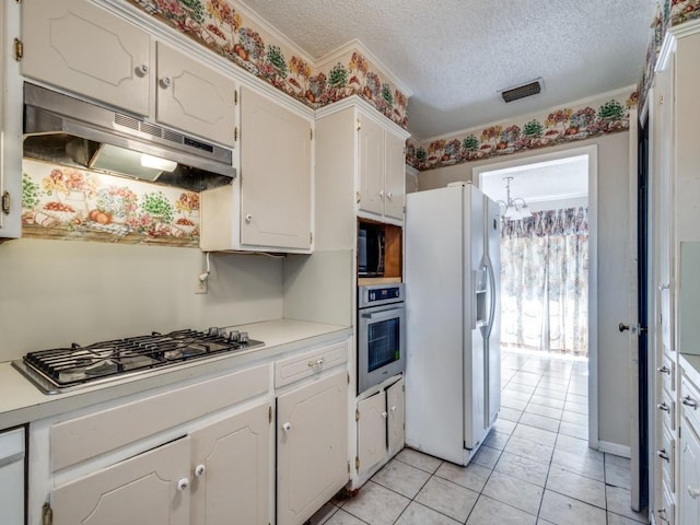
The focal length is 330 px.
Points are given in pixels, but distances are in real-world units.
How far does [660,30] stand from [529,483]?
253 cm

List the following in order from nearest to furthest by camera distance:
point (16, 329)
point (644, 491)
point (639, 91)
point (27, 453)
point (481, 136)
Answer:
point (27, 453) < point (16, 329) < point (644, 491) < point (639, 91) < point (481, 136)

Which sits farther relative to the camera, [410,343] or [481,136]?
[481,136]

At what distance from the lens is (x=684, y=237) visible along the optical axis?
1214 millimetres

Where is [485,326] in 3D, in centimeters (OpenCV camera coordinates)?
(97, 46, 236)

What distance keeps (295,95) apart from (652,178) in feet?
6.37

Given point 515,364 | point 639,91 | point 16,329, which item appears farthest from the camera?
point 515,364

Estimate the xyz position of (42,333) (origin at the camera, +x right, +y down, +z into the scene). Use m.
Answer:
(-1.18, 0.27, 1.26)

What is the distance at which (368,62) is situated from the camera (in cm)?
206

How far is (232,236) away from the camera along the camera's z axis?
5.41 ft

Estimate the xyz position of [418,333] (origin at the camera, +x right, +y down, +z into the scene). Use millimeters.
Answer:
(478, 494, 2311)

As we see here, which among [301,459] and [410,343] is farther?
[410,343]

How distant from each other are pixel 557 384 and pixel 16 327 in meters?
4.60

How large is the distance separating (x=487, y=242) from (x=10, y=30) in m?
2.52

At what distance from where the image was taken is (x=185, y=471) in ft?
3.66

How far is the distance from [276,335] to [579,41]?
238 centimetres

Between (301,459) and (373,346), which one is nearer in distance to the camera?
(301,459)

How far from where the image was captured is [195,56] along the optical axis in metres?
1.49

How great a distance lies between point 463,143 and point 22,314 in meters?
3.21

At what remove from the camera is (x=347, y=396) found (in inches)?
73.6

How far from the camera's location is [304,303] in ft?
7.02

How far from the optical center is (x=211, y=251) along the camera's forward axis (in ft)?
5.80

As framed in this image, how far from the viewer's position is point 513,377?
160 inches
